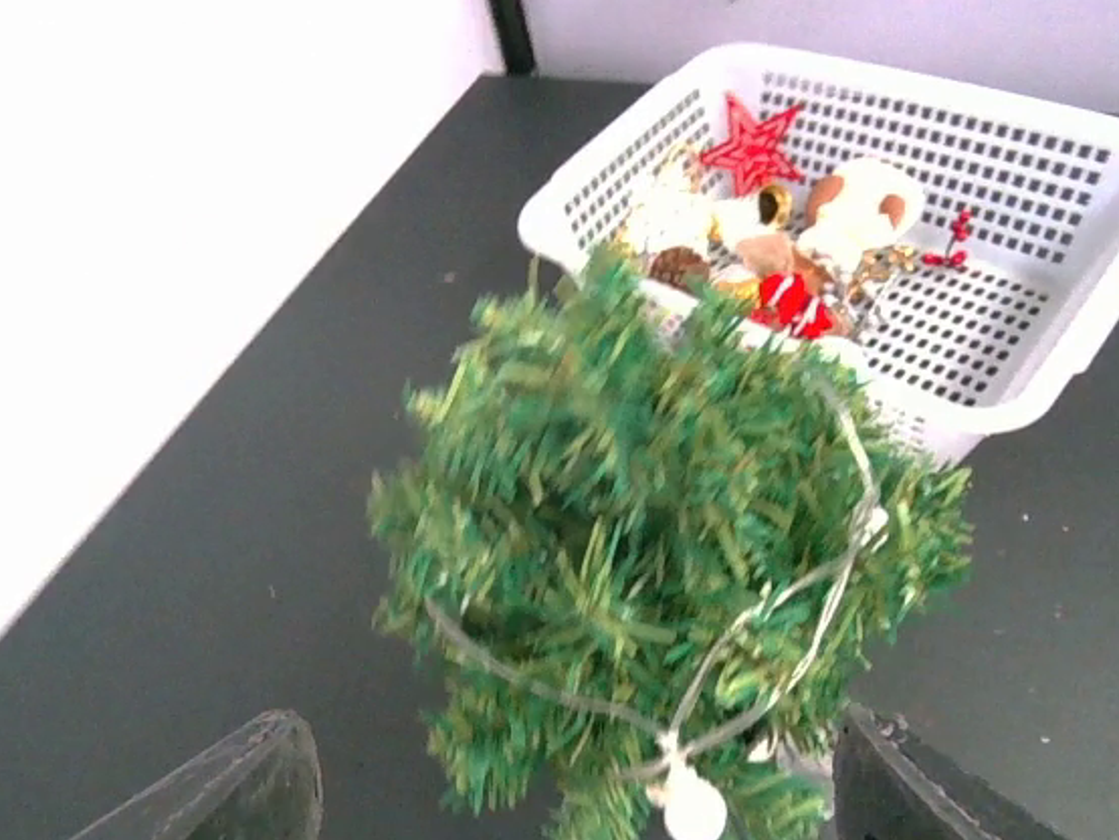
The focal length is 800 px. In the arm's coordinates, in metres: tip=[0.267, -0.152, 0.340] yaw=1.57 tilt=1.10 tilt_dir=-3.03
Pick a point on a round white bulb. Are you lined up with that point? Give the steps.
Round white bulb: at (691, 800)
Spot straight below the gripper: below the image
Gap right in the image: about 0.003 m
Gap up in the image: about 0.026 m
Image right, in the arm's axes = (cos(yaw), sin(yaw)) = (cos(1.57), sin(1.57)) = (0.001, 1.000)
Image up, in the arm's axes = (-sin(yaw), cos(yaw)) = (-1.000, 0.001)
Move = gap right * image right + gap up * image up = 0.003 * (0.001, 1.000) + 0.026 * (-1.000, 0.001) = (-0.026, 0.003) m
Goal = tip + move = (0.267, -0.152) + (-0.026, 0.003) = (0.241, -0.149) m
Distance to move = sqrt((-0.026)^2 + 0.003^2) = 0.026 m
Lined up (within 0.02 m)? 0.026 >= 0.02, so no
